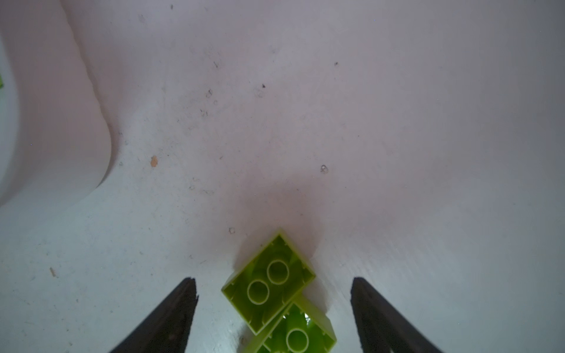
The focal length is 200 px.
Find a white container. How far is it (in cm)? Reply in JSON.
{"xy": [53, 128], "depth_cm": 10.2}
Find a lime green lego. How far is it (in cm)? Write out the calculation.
Location: (259, 289)
Edges: (238, 311), (298, 253)
Size in the image = sqrt((298 - 238)**2 + (311 - 253)**2) = 83 px
True size ~ 4.8 cm
Depth = focal length * true size / size in the image = 200 * 4.8 / 83 = 11.6 cm
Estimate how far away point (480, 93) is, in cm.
13.5
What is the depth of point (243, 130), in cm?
14.6
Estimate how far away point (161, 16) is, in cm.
15.6
